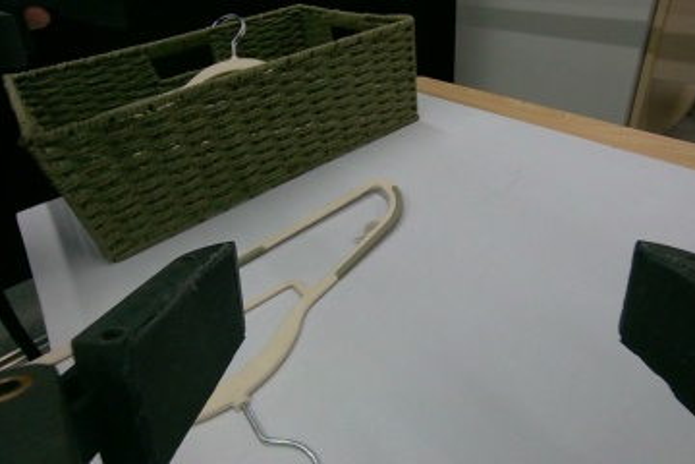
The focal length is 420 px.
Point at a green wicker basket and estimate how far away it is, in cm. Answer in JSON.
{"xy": [157, 151], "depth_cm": 35.6}
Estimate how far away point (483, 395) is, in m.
0.233
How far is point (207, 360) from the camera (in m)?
0.077
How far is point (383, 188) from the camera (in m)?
0.403
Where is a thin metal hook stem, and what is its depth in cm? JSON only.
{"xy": [278, 441], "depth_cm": 22.5}
